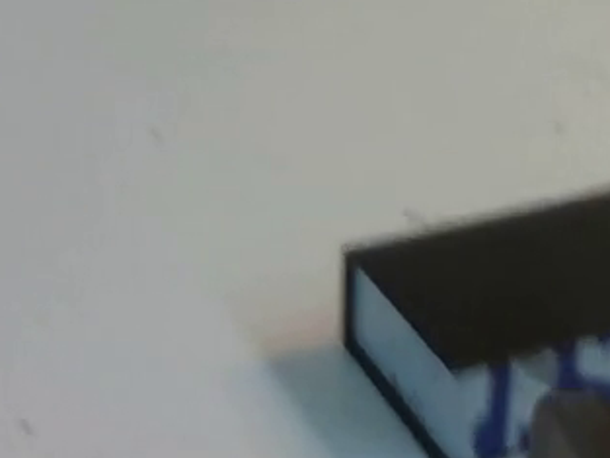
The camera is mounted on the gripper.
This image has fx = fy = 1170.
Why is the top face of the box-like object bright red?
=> It isn't red; it's dark, nearly black.
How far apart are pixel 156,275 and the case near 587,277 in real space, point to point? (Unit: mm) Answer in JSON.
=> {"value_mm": 145}
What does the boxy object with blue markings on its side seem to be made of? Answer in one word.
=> Cardboard
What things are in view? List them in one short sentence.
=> A partly visible dark-topped box with blue markings sits on a pale surface, with a blurry greyish-brown thing at the bottom right edge.
